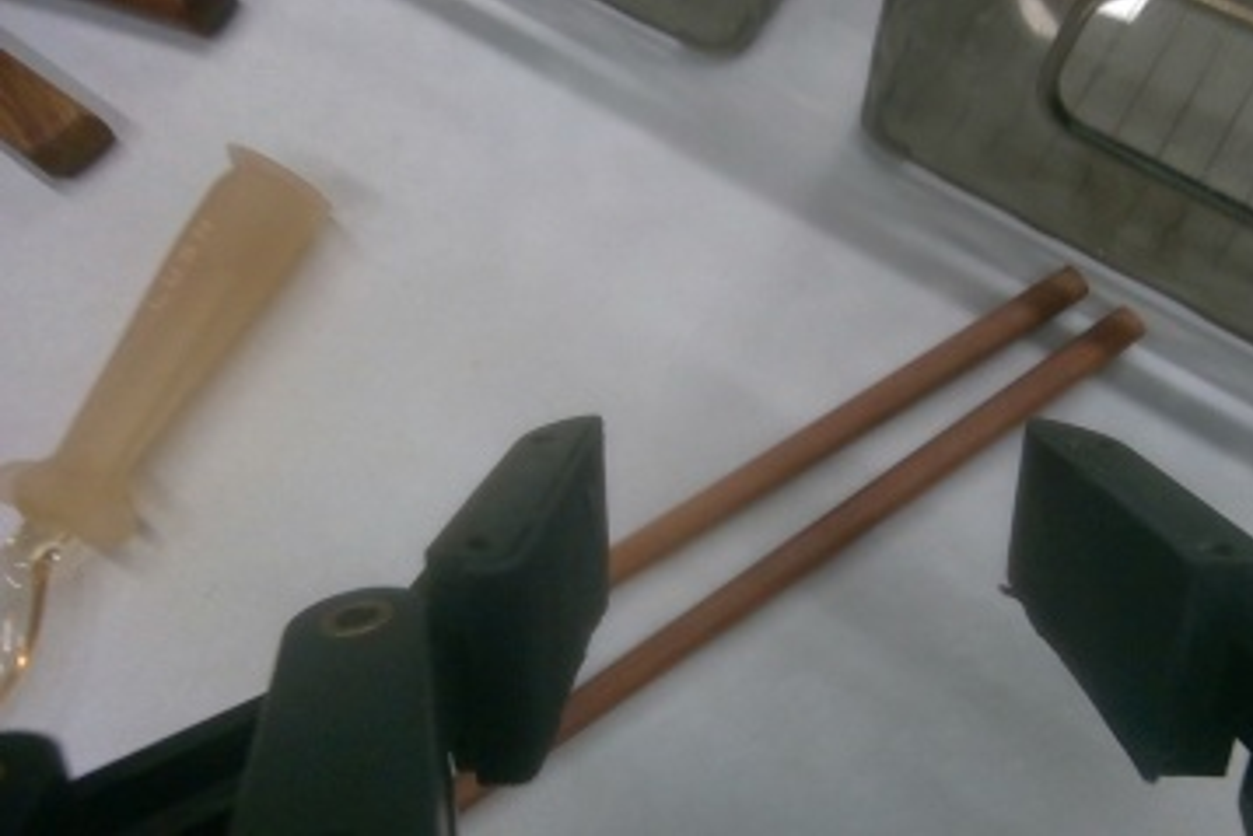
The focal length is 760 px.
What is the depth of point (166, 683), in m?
0.137
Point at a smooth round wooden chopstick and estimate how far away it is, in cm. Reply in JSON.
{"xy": [1037, 302], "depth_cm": 15.5}
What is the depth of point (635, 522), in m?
0.145
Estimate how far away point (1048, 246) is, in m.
0.160
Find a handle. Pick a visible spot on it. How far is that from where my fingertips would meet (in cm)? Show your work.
Where the fingertips would meet: at (801, 460), depth ≈ 11.2 cm
Handle: at (243, 239), depth ≈ 14.4 cm
Forward = object depth − fingertip depth = 14.4 − 11.2 = 3.2 cm
Right of the fingertips ≈ -10.4 cm
Down from the fingertips ≈ -4.0 cm
Straight-line distance = √(forward² + right² + down²) = √(3.2² + (-10.4)² + (-4.0)²) = 11.6 cm
